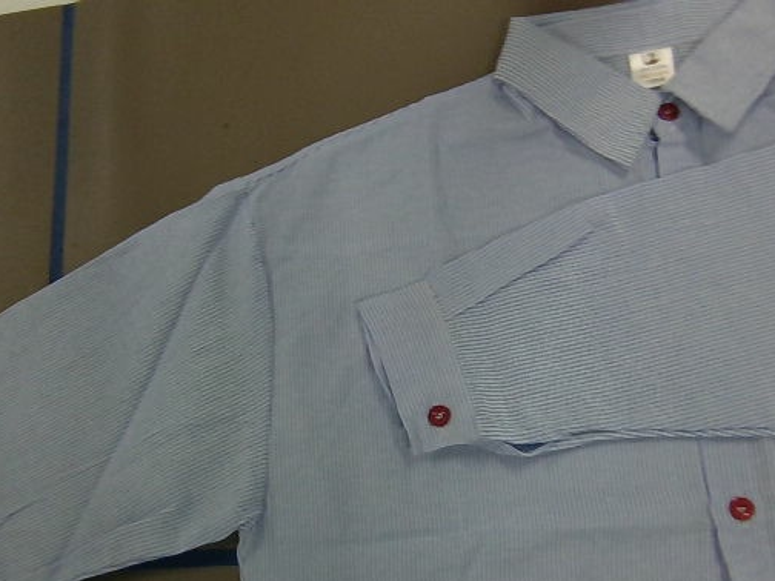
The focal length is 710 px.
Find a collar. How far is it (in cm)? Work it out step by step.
Position in the image: (748, 39)
Edges: (508, 83), (768, 83)
Apparent size = 768 − 508 = 260 px
Physical size ≈ 15.2 cm
Depth = focal length × physical size ÷ apparent size = 710 × 15.2 ÷ 260 = 41.5 cm
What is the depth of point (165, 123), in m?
0.491
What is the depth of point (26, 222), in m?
0.493
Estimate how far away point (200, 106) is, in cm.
48.9
